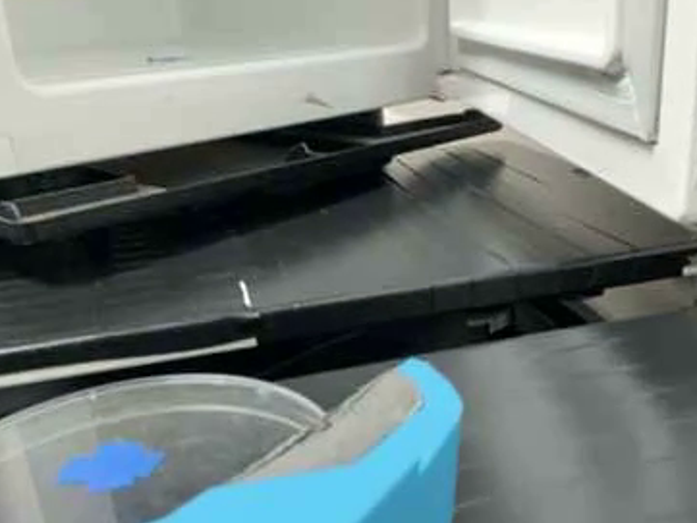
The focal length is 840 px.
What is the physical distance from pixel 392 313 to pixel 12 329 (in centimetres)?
13.9

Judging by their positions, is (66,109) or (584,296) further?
(66,109)

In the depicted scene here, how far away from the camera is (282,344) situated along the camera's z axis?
0.314 metres

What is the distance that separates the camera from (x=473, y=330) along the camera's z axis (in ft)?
1.096

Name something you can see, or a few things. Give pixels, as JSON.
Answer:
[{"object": "lid", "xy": [201, 419]}]

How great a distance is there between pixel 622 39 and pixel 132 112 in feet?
0.767

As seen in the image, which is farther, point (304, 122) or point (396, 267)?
point (304, 122)

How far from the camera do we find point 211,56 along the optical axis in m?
0.521

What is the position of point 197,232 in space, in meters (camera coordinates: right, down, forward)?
(-0.072, -0.014, 0.408)

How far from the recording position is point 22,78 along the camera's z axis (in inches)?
14.44

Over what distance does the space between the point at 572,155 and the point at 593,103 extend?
0.118 feet

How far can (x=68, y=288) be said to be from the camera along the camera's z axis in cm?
34.7

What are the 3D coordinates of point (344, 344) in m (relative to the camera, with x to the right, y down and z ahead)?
(-0.001, 0.032, 0.322)

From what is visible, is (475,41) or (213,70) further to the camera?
(475,41)

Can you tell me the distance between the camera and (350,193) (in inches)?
18.17

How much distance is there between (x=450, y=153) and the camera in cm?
53.8

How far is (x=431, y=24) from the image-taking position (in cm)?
54.3

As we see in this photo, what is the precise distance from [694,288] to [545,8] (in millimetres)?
137
